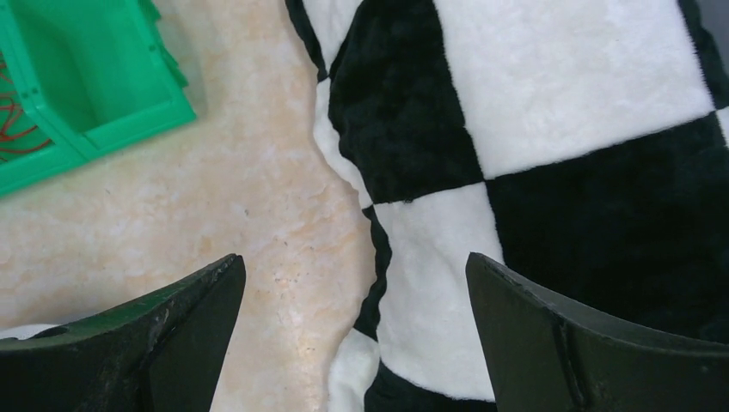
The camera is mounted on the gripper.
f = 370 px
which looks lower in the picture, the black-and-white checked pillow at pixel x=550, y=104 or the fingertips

The fingertips.

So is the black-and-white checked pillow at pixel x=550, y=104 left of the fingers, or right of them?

Right.

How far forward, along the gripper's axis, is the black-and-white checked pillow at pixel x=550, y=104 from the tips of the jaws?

119 mm.

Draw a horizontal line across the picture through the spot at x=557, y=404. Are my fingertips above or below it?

Above.

